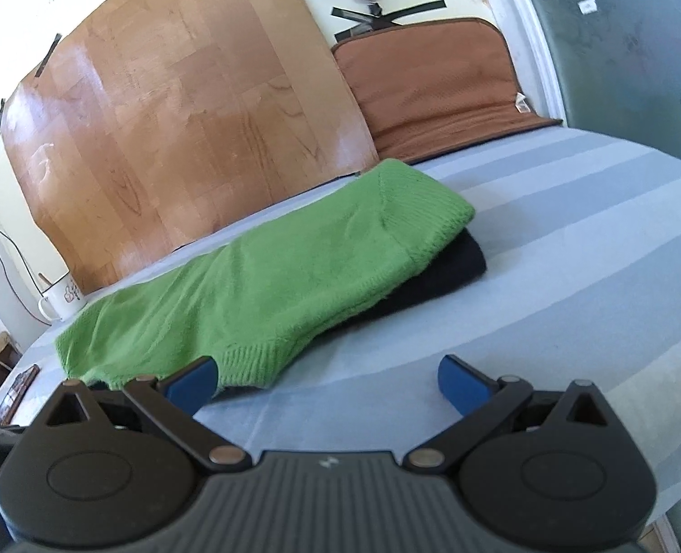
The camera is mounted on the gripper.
Along the viewing direction, how far away is pixel column 122, row 246, in metres? Answer: 0.566 m
am i right that pixel column 356, row 171 is further from camera than pixel column 524, row 184
(Y/N) Answer: Y
Please report the distance between the lens and pixel column 120, row 306. (Unit: metres) Answer: 0.239 m
In this picture, how far from the camera is pixel column 490, row 433, in metres? Answer: 0.063 m
Estimate depth: pixel column 212, row 294. (Unit: metres) Answer: 0.211 m
the depth at pixel column 166, row 81, in metres? Answer: 0.448 m
What's the as-the-crow-flies distance from pixel column 490, row 433 to pixel column 122, row 246, in metres? Answer: 0.693 m
Straight-line distance, pixel column 166, row 81 to pixel column 356, row 171, in metres? Answer: 0.370 m
